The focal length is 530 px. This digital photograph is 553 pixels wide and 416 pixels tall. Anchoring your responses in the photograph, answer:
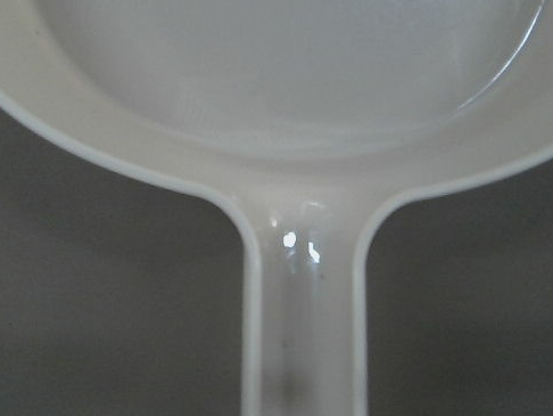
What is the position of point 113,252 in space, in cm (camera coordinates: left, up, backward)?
(6.4, -1.7, -20.5)

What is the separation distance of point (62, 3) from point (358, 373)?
151 millimetres

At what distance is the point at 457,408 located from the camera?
236 mm

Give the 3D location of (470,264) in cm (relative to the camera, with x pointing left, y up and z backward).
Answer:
(-8.1, -2.4, -22.4)

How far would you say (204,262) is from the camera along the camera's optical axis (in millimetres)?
210

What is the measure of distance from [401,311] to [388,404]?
1.67 inches

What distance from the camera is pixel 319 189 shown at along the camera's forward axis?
0.146 meters

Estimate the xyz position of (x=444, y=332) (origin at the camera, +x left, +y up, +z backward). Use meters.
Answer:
(-0.072, -0.053, -0.228)

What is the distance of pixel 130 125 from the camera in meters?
0.175

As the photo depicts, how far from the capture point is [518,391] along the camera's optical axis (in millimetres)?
237

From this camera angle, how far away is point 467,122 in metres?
0.189

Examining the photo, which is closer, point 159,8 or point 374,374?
point 159,8

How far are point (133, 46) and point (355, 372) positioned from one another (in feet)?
0.429

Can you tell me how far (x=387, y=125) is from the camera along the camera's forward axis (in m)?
0.202

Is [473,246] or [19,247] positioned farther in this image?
[473,246]

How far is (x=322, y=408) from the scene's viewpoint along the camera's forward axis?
127 mm

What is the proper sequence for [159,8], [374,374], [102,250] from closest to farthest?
[159,8] < [102,250] < [374,374]

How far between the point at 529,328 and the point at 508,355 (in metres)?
0.015

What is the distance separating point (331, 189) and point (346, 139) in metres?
0.061

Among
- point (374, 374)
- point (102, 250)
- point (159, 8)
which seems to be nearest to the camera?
point (159, 8)

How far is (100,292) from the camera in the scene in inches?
8.17

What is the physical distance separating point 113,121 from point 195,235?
59mm
